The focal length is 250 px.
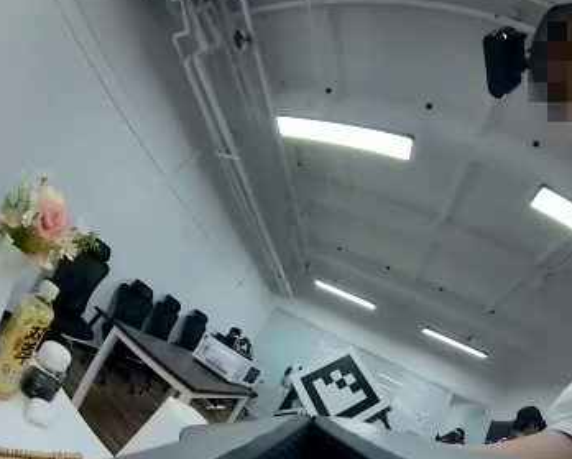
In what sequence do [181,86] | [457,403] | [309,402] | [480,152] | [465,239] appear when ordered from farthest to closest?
[457,403] > [465,239] > [181,86] > [480,152] > [309,402]

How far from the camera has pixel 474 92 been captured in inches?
70.99

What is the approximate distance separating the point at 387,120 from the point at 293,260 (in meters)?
3.680

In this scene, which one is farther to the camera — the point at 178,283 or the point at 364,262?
the point at 364,262

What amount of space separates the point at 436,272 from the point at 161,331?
4293 mm

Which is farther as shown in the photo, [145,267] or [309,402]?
[145,267]

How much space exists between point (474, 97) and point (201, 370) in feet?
10.472

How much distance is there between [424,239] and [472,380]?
3310 mm

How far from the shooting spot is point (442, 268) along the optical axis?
11.767 ft

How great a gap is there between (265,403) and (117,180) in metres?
4.372

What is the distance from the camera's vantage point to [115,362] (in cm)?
229.1

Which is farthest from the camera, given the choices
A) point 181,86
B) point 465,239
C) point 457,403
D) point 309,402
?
point 457,403

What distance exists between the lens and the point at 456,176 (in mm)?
2473

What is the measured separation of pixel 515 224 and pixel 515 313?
2.027 metres

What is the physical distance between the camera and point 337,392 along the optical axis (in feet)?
0.544

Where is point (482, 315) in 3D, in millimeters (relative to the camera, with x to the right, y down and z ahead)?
(3587, 1369, 3549)

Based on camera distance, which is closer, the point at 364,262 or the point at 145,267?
the point at 145,267

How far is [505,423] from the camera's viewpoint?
2.562m

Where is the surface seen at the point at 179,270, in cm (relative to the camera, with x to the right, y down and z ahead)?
(-145.2, 51.2, 327.7)

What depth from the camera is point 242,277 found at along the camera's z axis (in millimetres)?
4666

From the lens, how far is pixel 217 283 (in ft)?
13.346

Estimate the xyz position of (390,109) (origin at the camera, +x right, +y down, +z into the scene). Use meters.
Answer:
(1.008, -1.255, 2.401)

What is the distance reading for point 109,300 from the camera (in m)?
2.420
